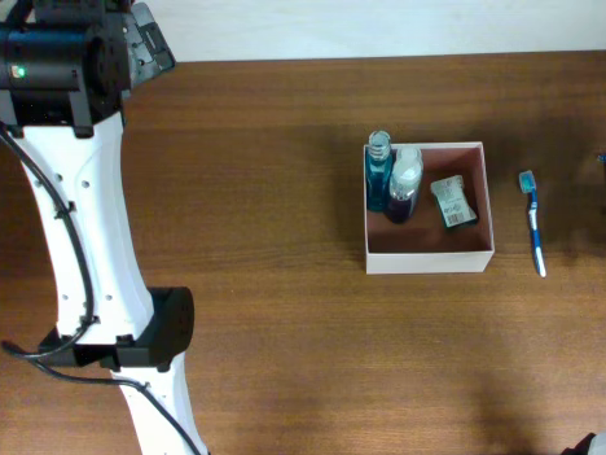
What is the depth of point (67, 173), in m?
0.417
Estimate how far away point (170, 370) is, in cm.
57.3
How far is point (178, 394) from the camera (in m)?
0.615
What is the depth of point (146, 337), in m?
0.487
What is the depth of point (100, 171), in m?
0.426
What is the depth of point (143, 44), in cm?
56.9
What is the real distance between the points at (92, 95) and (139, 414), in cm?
34.2
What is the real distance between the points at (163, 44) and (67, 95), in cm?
22.3
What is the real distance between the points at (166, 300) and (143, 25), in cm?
27.5
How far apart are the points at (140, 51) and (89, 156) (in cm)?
19.9
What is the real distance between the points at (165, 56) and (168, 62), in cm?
0.7
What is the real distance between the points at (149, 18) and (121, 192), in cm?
22.0
